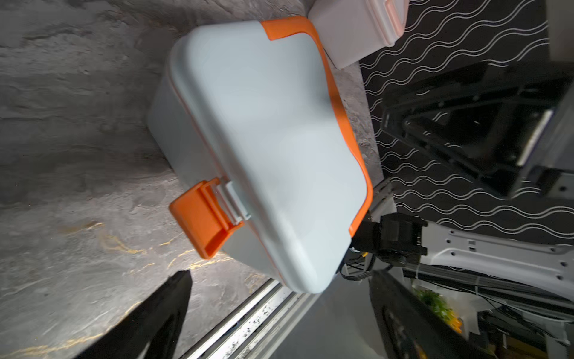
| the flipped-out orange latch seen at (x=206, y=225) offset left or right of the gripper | Left by 0.056 meters. |
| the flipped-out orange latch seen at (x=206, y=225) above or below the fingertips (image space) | Above. |
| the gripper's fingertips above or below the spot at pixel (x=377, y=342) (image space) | Above. |
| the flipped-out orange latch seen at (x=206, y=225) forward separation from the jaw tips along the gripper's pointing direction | 0.053 meters. |
